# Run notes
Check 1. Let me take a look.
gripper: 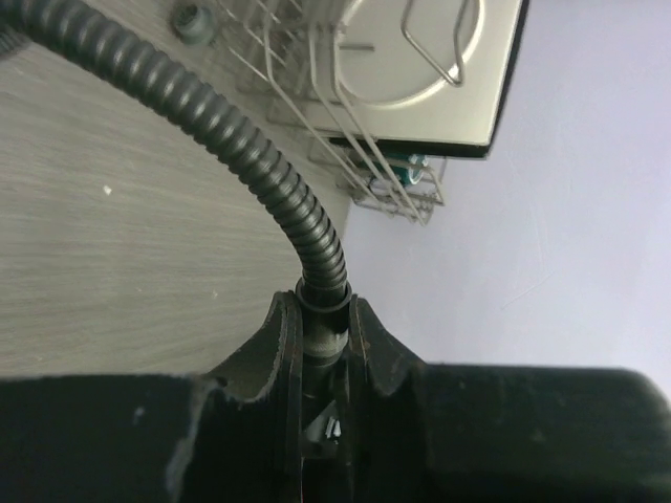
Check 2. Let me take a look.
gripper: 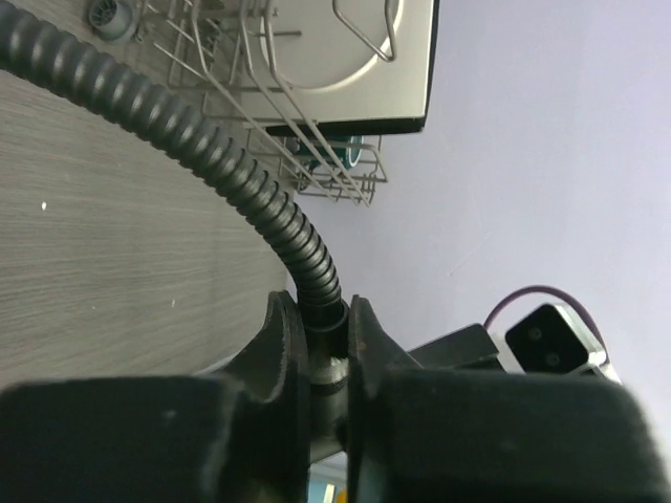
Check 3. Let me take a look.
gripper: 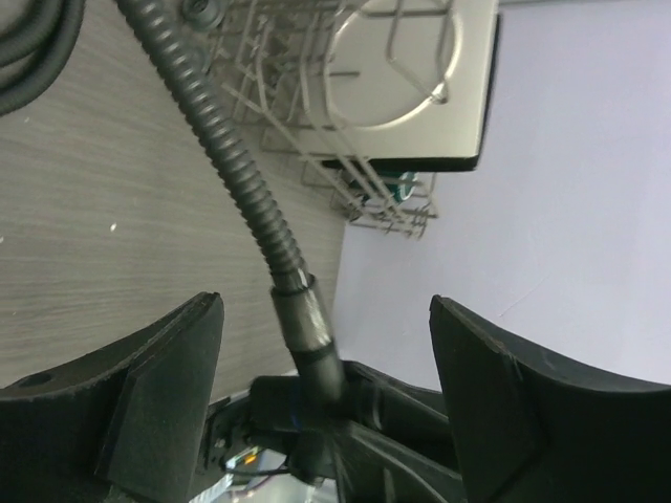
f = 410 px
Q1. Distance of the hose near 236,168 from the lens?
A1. 129 millimetres.

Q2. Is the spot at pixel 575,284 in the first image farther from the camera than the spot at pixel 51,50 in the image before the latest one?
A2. Yes.

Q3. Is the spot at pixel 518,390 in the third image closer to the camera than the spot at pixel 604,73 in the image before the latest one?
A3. Yes.

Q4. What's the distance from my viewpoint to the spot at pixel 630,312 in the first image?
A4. 653 millimetres.

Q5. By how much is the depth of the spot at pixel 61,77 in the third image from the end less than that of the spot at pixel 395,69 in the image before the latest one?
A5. 117 millimetres.

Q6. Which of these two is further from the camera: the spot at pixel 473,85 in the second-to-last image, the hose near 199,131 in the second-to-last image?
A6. The spot at pixel 473,85 in the second-to-last image.

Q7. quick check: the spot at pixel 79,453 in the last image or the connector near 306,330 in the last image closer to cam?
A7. The spot at pixel 79,453 in the last image.

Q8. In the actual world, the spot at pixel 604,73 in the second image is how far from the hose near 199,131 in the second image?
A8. 818 millimetres.

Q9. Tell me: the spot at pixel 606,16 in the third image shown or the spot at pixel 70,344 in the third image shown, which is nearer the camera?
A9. The spot at pixel 70,344 in the third image shown.

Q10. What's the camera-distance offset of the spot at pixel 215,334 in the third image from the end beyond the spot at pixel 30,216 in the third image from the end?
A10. 218 millimetres.

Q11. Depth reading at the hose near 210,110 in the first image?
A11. 93 millimetres.

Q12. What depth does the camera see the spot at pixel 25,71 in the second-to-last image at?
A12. 83 millimetres.

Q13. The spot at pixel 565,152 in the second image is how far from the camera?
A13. 711 millimetres.

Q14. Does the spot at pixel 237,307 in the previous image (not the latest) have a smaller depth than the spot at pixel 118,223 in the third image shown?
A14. No.

